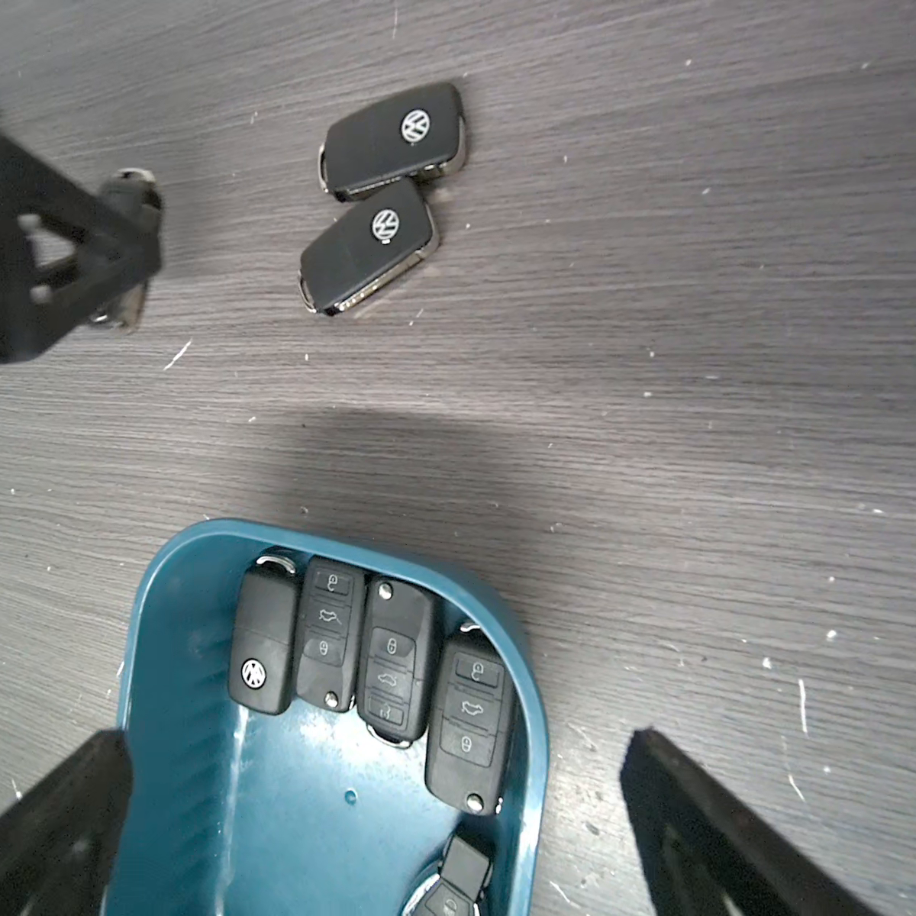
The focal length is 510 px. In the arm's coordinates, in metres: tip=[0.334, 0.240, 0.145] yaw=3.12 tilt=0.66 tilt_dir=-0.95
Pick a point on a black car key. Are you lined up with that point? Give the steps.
Black car key: at (401, 138)
Going straight down, the gripper lands at: (528, 606)
Offset right in the picture ~ -0.049 m
Offset up in the picture ~ 0.186 m
Picture right, in the arm's axes = (cos(yaw), sin(yaw)) = (cos(3.12), sin(3.12)) = (-1.000, 0.022)
Picture up, in the arm's axes = (-sin(yaw), cos(yaw)) = (-0.022, -1.000)
Move = offset right * picture right + offset up * picture up = -0.049 * (-1.000, 0.022) + 0.186 * (-0.022, -1.000) = (0.045, -0.187) m
Goal = tip + move = (0.334, 0.240) + (0.045, -0.187) = (0.379, 0.053) m
Distance to move = sqrt(0.045**2 + (-0.187)**2) = 0.192 m
Lined up (within 0.02 m)? 0.192 >= 0.02, so no
